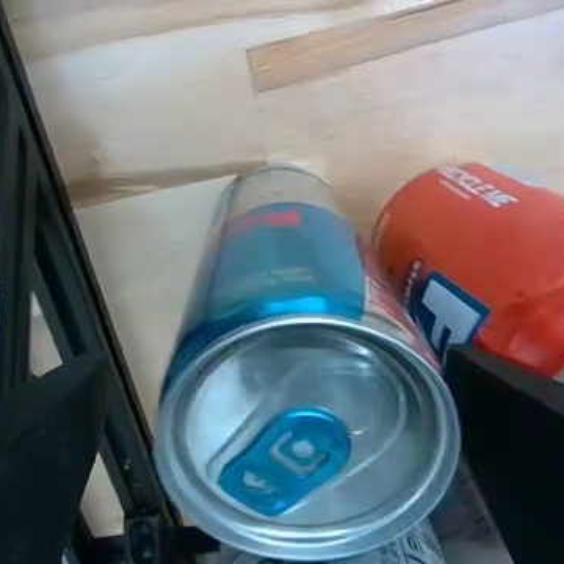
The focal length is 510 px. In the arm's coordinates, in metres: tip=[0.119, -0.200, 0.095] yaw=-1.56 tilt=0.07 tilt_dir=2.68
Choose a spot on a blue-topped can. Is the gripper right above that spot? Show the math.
Blue-topped can: at (307, 415)
Going straight down, the gripper lands at: (270, 374)
Error right in the picture ≈ 0.007 m
Error up in the picture ≈ 0.001 m
Picture right, in the arm's axes = (cos(yaw), sin(yaw)) = (cos(-1.56), sin(-1.56)) = (0.011, -1.000)
Picture up, in the arm's axes = (-sin(yaw), cos(yaw)) = (1.000, 0.011)
Move = error right × picture right + error up × picture up = 0.007 × (0.011, -1.000) + 0.001 × (1.000, 0.011) = (0.001, -0.007) m
Goal = tip + move = (0.119, -0.200) + (0.001, -0.007) = (0.120, -0.207) m
Length of the move = √(0.001² + (-0.007)²) = 0.007 m
Lined up (within 0.02 m)? 0.007 < 0.02, so yes
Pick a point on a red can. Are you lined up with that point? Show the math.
Red can: at (535, 298)
Going straight down, the gripper lands at: (270, 374)
Error right in the picture ≈ 0.060 m
Error up in the picture ≈ 0.012 m
Picture right, in the arm's axes = (cos(yaw), sin(yaw)) = (cos(-1.56), sin(-1.56)) = (0.011, -1.000)
Picture up, in the arm's axes = (-sin(yaw), cos(yaw)) = (1.000, 0.011)
Move = error right × picture right + error up × picture up = 0.060 × (0.011, -1.000) + 0.012 × (1.000, 0.011) = (0.013, -0.060) m
Goal = tip + move = (0.119, -0.200) + (0.013, -0.060) = (0.132, -0.260) m
Length of the move = √(0.013² + (-0.060)²) = 0.061 m
Lined up (within 0.02 m)? 0.061 ≥ 0.02, so no
